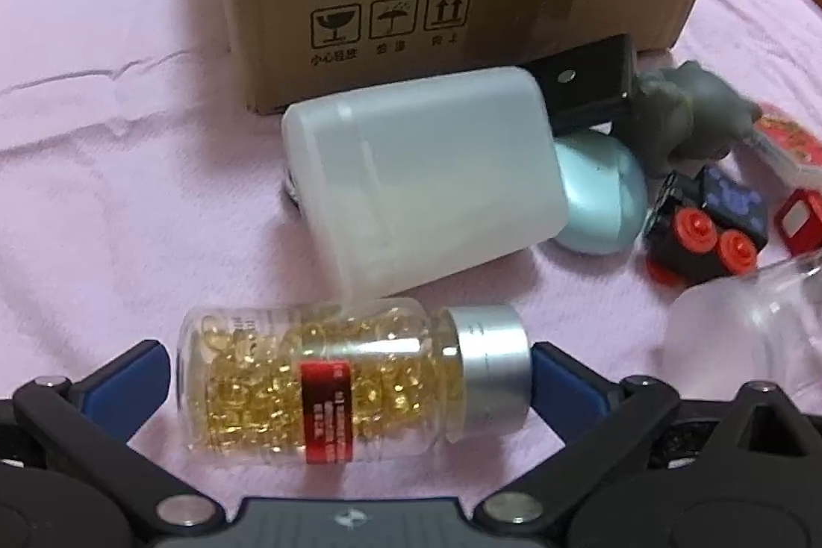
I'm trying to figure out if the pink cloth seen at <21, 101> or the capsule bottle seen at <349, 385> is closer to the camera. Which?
the capsule bottle

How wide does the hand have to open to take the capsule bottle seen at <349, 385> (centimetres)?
3.8 cm

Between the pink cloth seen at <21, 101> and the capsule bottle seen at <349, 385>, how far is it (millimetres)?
224 mm

